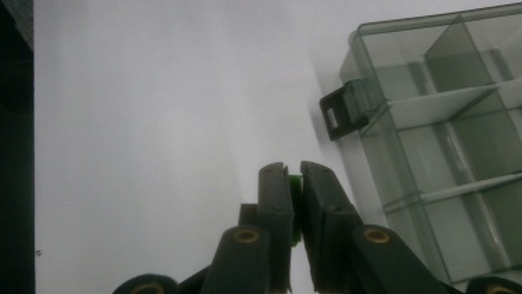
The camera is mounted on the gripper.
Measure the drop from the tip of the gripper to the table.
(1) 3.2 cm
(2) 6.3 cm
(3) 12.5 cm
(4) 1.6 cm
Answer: (2)
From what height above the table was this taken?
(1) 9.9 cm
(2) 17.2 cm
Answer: (2)
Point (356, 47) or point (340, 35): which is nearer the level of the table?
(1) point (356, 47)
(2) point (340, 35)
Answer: (2)
